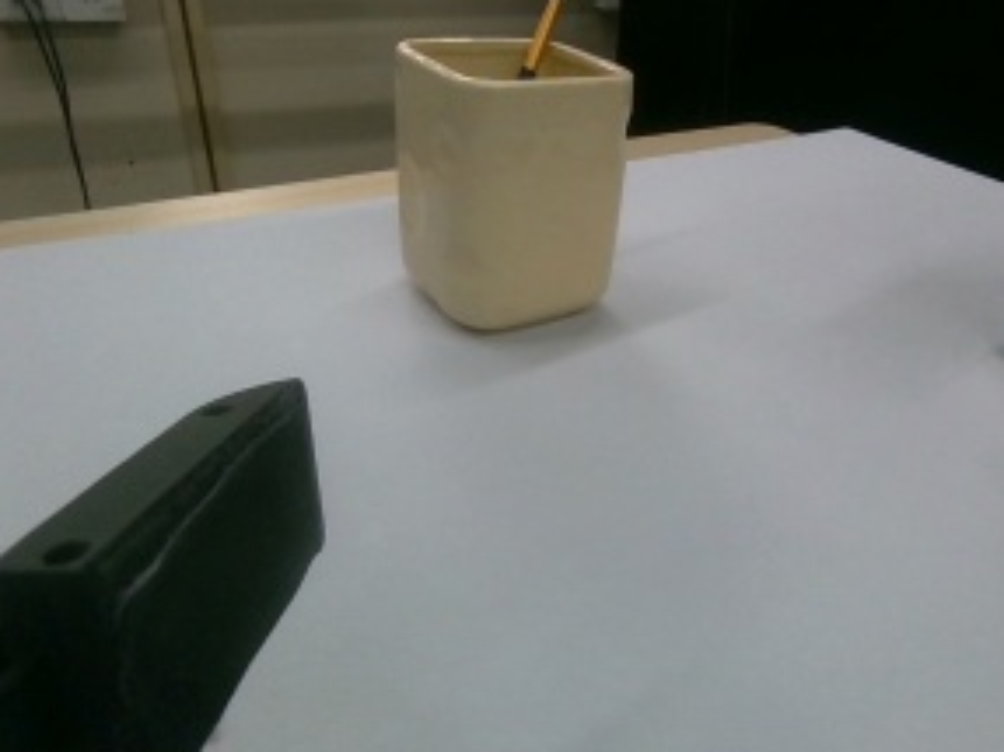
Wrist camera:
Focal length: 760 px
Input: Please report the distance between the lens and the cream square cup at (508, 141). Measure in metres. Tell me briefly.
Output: The camera sees the cream square cup at (508, 141) at a depth of 0.283 m.
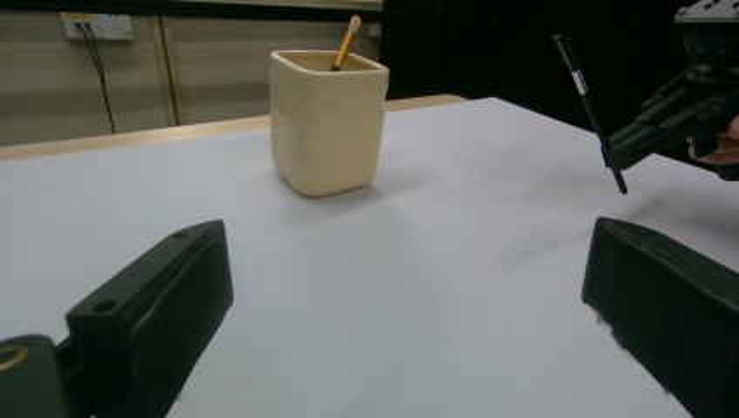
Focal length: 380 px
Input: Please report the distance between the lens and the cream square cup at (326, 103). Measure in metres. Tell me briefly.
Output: The camera sees the cream square cup at (326, 103) at a depth of 0.281 m.
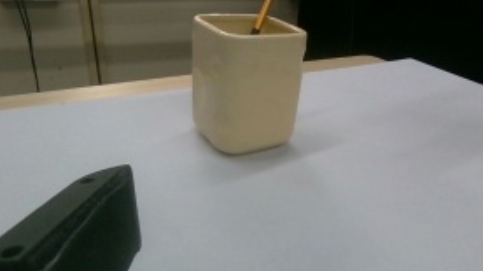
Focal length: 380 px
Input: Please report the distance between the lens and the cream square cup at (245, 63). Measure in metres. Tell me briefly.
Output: The camera sees the cream square cup at (245, 63) at a depth of 0.294 m.
